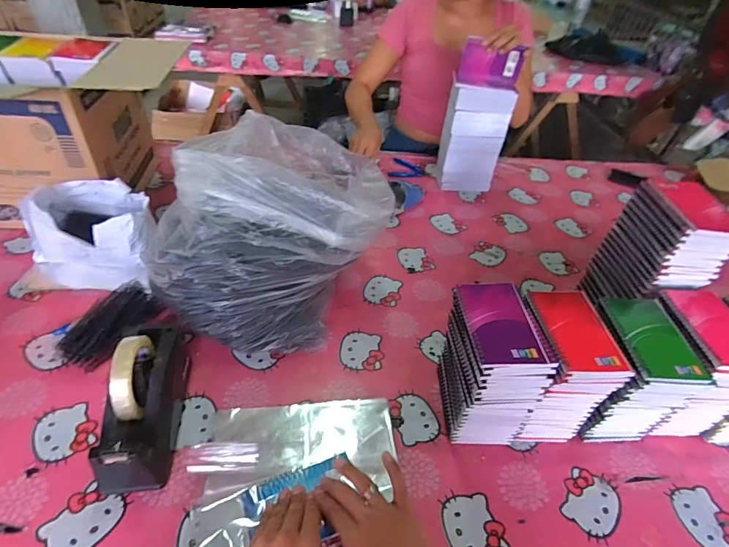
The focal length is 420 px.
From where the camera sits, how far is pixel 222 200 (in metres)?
0.602

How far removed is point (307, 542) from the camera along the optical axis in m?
0.402

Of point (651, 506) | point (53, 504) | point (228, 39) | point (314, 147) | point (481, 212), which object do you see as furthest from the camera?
point (228, 39)

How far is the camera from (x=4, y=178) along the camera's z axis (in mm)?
819

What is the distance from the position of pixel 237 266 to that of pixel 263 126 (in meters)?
0.297

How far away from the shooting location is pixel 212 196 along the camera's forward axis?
59.9 cm

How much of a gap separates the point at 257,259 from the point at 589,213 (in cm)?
92.1

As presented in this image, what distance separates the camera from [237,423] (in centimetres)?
60.6

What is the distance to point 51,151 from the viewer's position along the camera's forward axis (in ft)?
2.572

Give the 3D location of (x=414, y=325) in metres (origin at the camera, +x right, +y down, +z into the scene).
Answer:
(0.094, 0.096, 0.778)

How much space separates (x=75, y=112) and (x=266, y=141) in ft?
1.107

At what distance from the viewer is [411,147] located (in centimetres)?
131.4

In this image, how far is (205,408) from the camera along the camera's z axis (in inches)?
24.56

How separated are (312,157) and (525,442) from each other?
65.0 centimetres

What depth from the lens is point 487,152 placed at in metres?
1.069

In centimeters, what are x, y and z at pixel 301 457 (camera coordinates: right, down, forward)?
(-8.9, 26.0, 58.8)

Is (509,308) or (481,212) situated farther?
(481,212)

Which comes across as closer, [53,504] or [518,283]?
[53,504]

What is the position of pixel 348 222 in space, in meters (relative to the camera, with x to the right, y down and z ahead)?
(-0.026, -0.081, 0.664)

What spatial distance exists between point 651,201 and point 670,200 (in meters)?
0.039

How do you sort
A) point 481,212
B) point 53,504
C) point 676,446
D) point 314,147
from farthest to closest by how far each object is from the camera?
point 481,212, point 314,147, point 676,446, point 53,504

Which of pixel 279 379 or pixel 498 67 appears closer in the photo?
pixel 279 379

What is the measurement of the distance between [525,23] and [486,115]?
1.211ft
